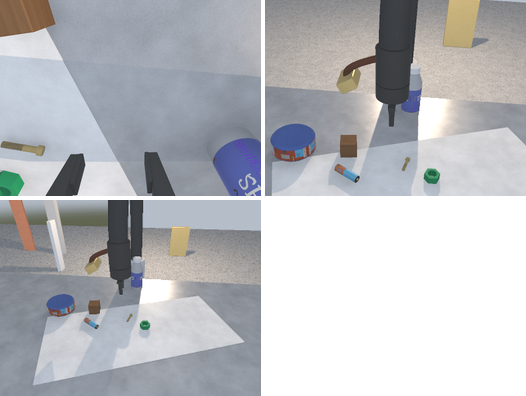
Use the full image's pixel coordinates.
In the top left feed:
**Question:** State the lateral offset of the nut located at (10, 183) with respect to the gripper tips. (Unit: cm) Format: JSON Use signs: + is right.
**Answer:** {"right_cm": -10.5}

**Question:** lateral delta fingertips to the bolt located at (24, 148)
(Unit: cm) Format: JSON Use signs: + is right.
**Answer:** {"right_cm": -8.3}

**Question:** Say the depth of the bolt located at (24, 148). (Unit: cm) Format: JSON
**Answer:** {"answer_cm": 15.4}

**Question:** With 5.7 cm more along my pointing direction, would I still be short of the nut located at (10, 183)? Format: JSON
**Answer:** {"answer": false}

